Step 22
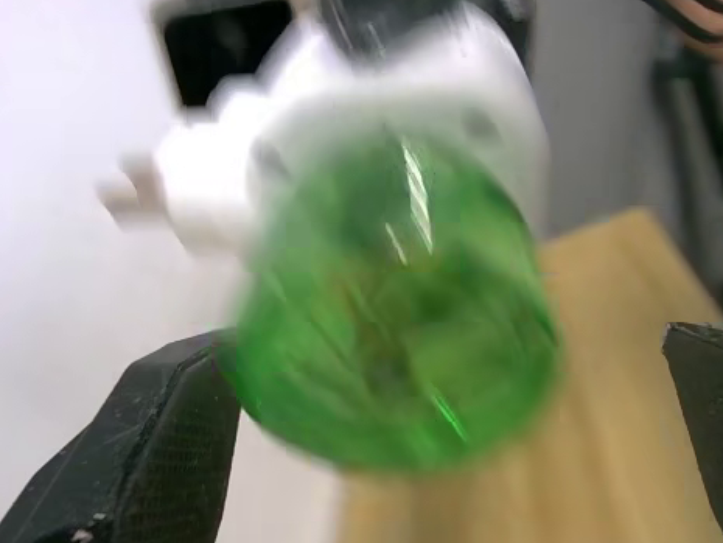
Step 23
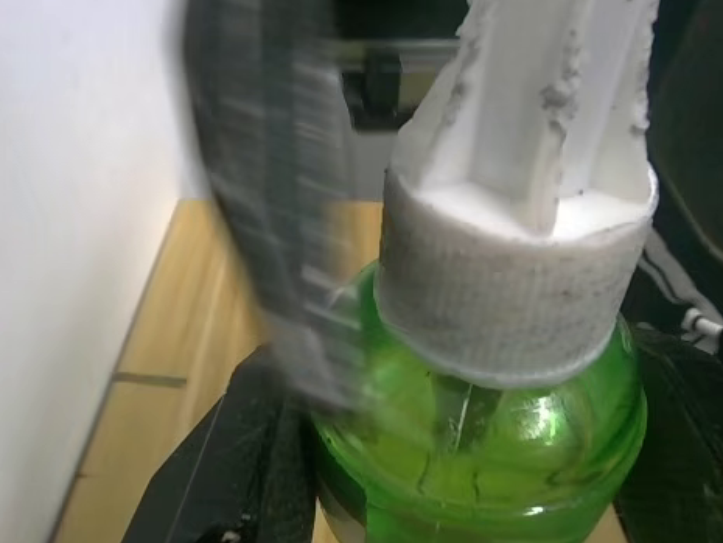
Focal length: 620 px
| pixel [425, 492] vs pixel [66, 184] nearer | Pixel [425, 492]. |
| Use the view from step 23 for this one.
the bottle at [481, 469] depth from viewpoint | 0.062 m. |
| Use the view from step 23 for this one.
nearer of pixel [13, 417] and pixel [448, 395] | Pixel [448, 395]. |
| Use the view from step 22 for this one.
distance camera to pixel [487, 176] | 0.101 m. |
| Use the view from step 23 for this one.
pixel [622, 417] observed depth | 0.066 m. |
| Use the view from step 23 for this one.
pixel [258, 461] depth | 0.063 m. |
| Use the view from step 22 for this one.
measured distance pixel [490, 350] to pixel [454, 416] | 0.011 m. |
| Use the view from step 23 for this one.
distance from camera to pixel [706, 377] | 0.067 m. |
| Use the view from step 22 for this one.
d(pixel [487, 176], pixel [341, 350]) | 0.039 m. |
